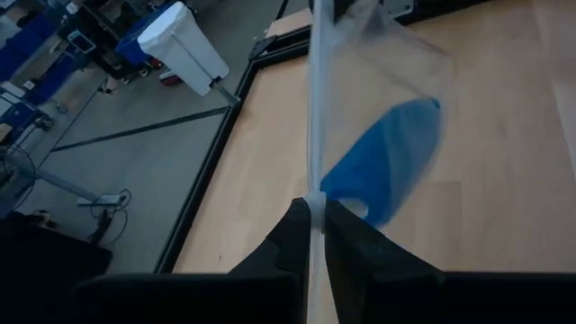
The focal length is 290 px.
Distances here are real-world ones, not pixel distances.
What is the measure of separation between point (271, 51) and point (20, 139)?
5.342 metres

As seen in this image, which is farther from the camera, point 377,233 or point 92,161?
point 92,161

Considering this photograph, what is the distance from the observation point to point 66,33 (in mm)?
3059

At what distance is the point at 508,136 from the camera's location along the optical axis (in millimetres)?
303

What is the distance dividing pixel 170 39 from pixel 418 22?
207.0cm

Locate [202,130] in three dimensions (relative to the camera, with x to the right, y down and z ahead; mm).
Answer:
(-658, -261, 2204)

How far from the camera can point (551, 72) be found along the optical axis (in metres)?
0.316

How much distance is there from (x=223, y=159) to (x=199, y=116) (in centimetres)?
194.8

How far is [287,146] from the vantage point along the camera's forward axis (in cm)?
46.5

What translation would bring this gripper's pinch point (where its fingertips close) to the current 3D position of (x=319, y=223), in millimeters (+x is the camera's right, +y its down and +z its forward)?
(0, 1, -8)

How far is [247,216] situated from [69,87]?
5581 millimetres

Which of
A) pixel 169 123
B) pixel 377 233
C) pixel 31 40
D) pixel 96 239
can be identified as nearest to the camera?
pixel 377 233

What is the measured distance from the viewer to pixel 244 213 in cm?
43.3

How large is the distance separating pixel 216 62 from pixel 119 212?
4.631 feet

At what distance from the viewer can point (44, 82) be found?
4230 mm

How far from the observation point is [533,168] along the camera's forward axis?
275mm

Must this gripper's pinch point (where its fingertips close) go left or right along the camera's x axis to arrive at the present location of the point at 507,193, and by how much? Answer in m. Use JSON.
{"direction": "right", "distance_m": 0.198}

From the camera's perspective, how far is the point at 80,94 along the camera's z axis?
4610 mm

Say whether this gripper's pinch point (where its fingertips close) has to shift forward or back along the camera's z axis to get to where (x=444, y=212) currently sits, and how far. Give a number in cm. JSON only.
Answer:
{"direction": "forward", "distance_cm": 18.5}

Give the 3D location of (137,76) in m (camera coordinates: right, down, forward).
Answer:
(-1.914, -1.109, 3.626)

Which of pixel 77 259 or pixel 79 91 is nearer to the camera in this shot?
pixel 77 259

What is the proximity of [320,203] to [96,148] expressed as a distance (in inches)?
143.93

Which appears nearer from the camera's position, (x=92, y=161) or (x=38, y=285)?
(x=38, y=285)

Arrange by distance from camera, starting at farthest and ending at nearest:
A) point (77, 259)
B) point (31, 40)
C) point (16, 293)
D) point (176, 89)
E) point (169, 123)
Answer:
point (31, 40)
point (176, 89)
point (169, 123)
point (77, 259)
point (16, 293)

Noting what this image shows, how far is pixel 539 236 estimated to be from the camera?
0.247 m

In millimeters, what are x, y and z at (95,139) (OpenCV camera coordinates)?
(-2211, -290, 3290)

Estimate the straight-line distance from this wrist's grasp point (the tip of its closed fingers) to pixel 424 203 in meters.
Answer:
0.242
